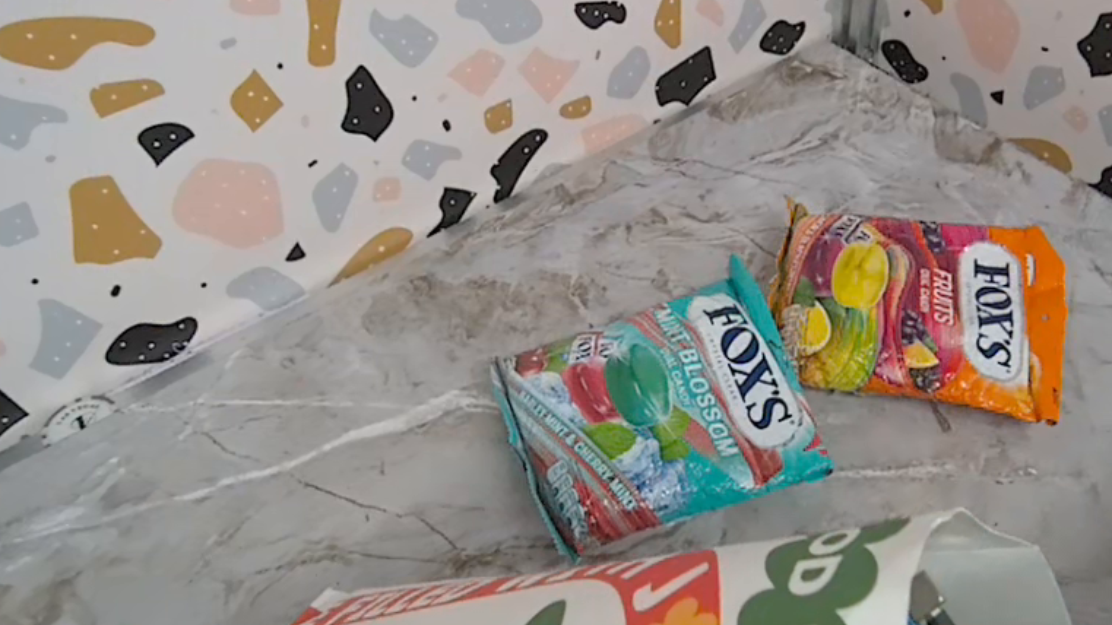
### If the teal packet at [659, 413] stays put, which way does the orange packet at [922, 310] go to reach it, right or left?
left

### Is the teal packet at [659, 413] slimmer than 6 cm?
no

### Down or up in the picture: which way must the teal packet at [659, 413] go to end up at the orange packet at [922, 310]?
up

